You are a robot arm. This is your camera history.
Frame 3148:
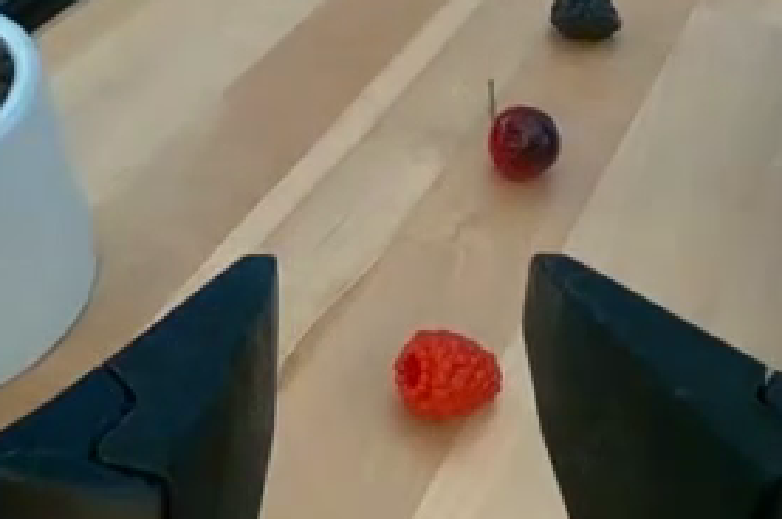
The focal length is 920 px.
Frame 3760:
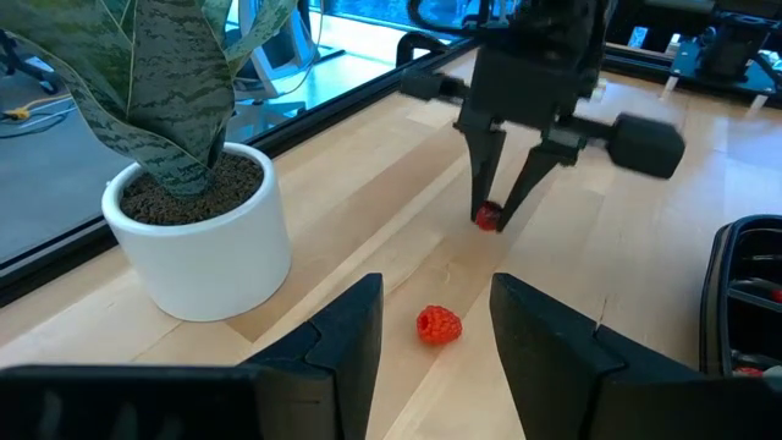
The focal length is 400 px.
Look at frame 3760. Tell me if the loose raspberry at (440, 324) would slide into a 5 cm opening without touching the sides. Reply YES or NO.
YES
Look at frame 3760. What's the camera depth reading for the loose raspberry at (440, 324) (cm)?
The distance between the camera and the loose raspberry at (440, 324) comes out to 23.0 cm.
